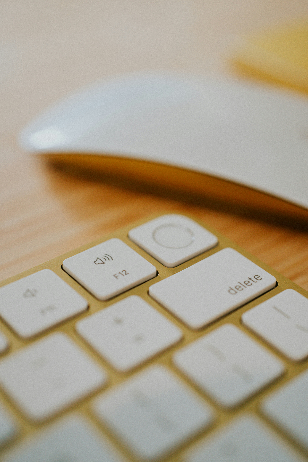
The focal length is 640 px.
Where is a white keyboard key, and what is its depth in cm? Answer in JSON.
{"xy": [211, 288], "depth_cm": 13.6}
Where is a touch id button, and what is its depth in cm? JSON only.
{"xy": [172, 239], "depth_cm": 14.9}
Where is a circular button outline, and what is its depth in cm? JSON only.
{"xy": [175, 226], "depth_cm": 15.3}
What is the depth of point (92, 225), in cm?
16.5
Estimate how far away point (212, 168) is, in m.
0.162
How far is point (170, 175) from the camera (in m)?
0.170
